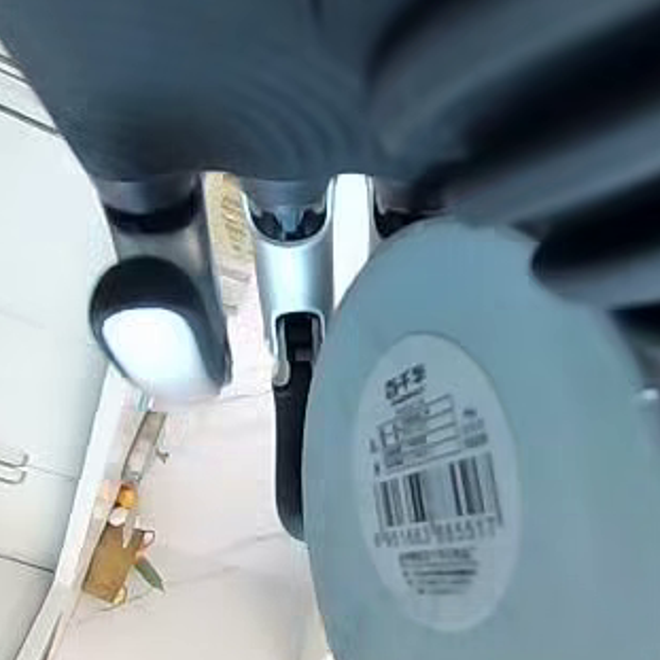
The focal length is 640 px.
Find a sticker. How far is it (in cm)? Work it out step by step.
Position in the image: (436, 470)
Edge pixels: (424, 334), (449, 629)
Size in the image = sqrt((449 - 424)**2 + (629 - 334)**2) = 296 px
Physical size ~ 4.0 cm
Distance from the camera = focal length * physical size / size in the image = 640 * 4.0 / 296 = 8.6 cm
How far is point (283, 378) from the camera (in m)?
0.147
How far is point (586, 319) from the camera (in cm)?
6.3
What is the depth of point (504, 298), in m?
0.072
